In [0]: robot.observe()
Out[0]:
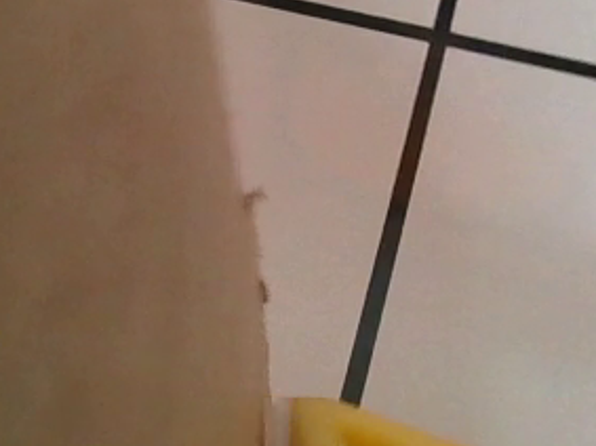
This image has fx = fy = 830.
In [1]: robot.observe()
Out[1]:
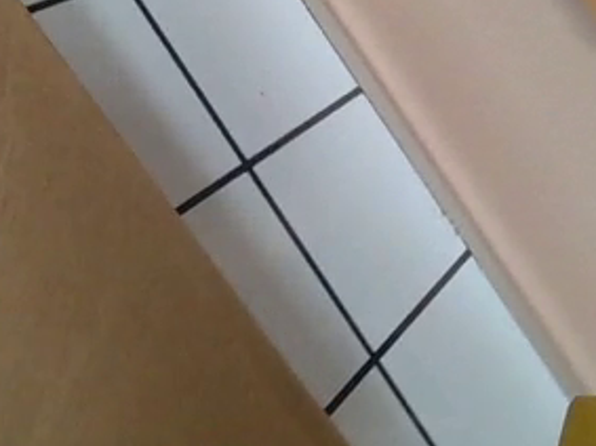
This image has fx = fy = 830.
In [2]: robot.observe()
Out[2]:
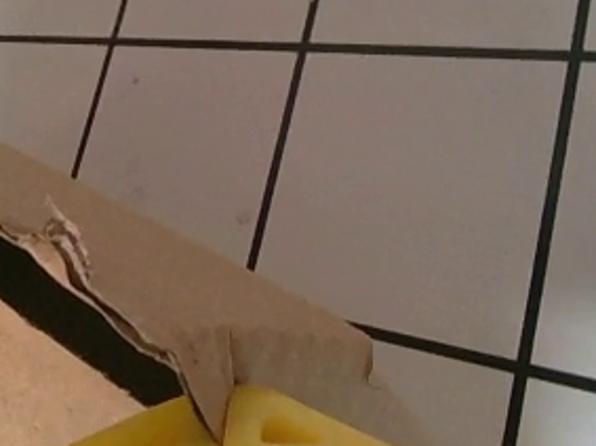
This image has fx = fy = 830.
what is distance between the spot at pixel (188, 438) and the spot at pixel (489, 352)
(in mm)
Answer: 197 millimetres.
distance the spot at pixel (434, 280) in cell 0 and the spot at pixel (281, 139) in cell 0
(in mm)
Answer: 44 millimetres.
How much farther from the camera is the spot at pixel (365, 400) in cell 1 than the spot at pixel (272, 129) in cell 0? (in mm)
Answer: 177 millimetres.
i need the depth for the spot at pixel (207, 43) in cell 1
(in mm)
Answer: 371 millimetres.
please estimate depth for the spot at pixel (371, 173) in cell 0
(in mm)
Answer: 180 millimetres.
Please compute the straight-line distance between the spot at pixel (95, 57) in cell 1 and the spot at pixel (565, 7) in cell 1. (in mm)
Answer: 221 millimetres.
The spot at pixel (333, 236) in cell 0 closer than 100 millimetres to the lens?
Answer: No.
